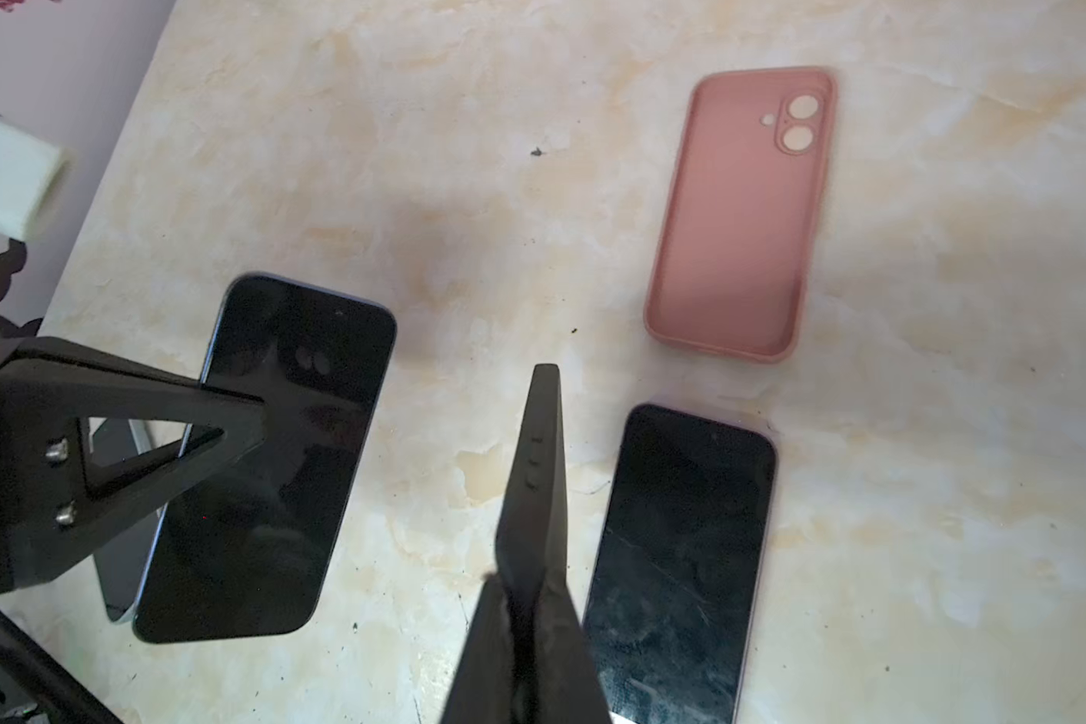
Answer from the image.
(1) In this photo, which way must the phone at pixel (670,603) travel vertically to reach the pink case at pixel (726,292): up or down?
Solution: Up.
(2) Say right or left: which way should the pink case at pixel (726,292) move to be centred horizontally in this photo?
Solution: Left.
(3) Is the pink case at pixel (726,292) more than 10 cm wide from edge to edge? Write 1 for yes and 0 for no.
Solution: 0
